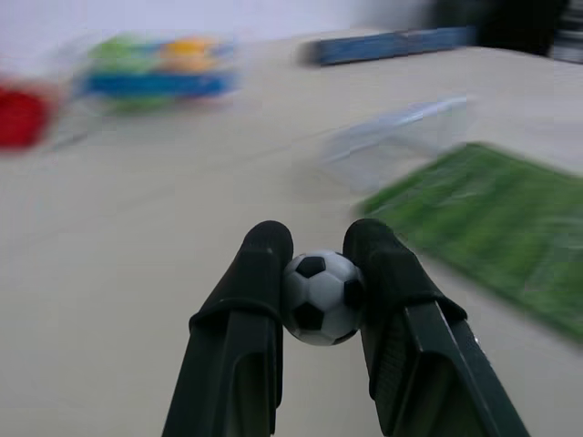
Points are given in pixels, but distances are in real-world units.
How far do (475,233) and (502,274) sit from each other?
0.041 m

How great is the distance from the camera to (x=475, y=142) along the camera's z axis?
38.3cm

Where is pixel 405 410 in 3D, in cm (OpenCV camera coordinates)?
(2.0, 3.3, 6.2)

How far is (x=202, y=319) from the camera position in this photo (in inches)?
2.46

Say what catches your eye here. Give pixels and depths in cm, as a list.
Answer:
- soccer ball [319,297]: 7.5 cm

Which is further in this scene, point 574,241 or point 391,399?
point 574,241

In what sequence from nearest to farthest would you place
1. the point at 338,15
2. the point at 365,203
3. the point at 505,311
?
the point at 505,311
the point at 365,203
the point at 338,15

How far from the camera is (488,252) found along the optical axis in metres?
0.234

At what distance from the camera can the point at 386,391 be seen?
0.219ft

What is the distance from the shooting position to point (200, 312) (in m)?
0.063

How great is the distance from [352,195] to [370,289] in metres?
0.216

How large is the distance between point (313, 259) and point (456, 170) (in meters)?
0.291

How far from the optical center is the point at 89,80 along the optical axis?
389 mm

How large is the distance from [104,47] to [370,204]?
1.121 ft

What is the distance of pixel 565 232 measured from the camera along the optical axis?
0.255 m

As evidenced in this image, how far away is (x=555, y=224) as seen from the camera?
26.3 centimetres

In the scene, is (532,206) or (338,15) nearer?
(532,206)

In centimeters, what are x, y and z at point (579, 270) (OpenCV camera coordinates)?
(18.0, 3.2, 22.1)
